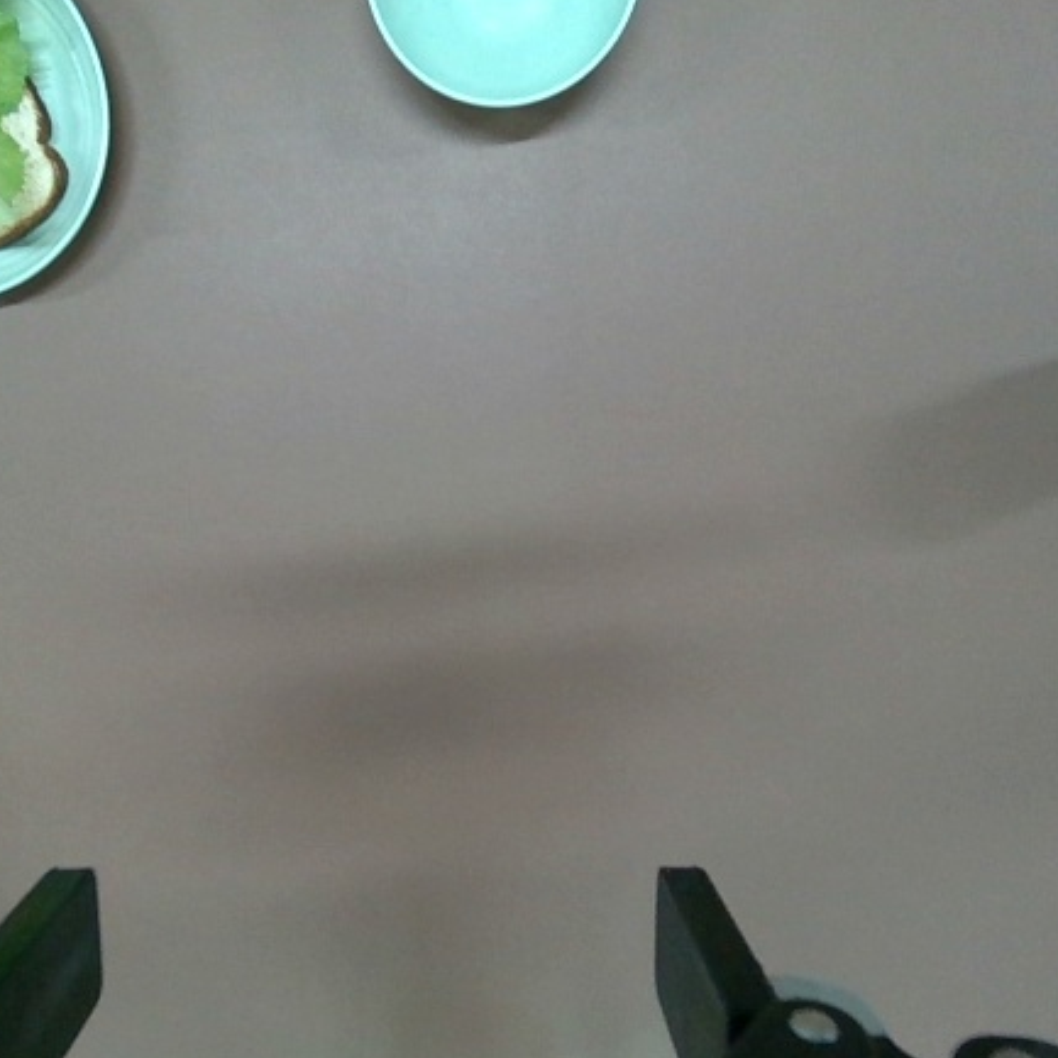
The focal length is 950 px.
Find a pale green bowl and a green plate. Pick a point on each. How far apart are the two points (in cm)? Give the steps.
Pale green bowl: at (504, 8), depth ~ 49.5 cm
Green plate: at (72, 52), depth ~ 50.1 cm
Offset in the image plane ~ 23.1 cm
Depth offset = 50.1 - 49.5 = 0.6 cm
Total distance = sqrt(offset in the image plane**2 + depth offset**2) = sqrt(23.1**2 + 0.6**2) = 23.1 cm
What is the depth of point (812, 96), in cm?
50.7
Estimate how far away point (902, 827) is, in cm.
59.6
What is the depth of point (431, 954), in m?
0.621
